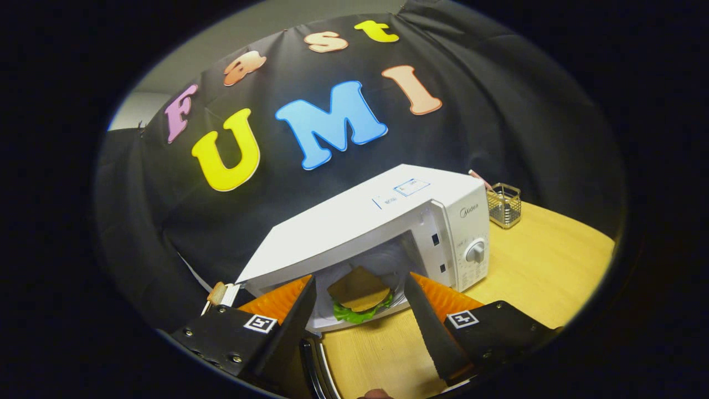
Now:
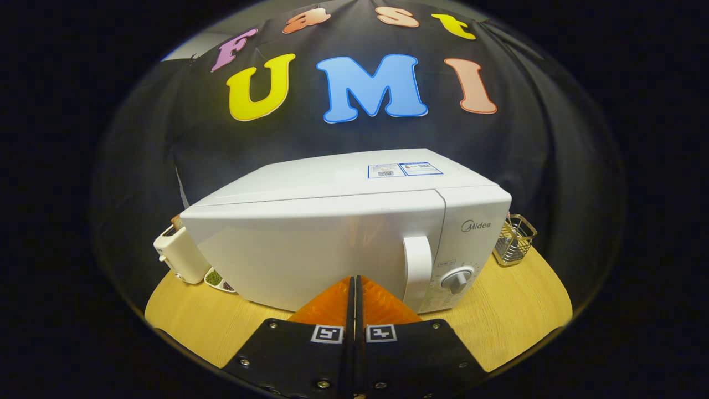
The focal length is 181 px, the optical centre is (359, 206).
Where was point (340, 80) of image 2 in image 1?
[303, 125]
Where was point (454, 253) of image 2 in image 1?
[464, 234]
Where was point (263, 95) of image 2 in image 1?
[236, 160]
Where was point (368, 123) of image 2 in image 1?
[341, 157]
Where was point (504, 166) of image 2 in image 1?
[469, 148]
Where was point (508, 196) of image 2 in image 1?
[483, 181]
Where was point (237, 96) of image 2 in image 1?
[210, 166]
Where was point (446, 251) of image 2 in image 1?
[457, 235]
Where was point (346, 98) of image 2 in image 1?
[315, 142]
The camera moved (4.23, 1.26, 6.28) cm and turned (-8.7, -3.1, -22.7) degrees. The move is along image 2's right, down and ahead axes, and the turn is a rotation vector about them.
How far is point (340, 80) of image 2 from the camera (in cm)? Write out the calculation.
Same point in image 1: (303, 125)
Lens distortion: too large to triangulate
Estimated depth ≈ 44.6 cm
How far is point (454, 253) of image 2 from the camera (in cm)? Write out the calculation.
Same point in image 1: (464, 234)
Lens distortion: too large to triangulate
Estimated depth ≈ 15.2 cm
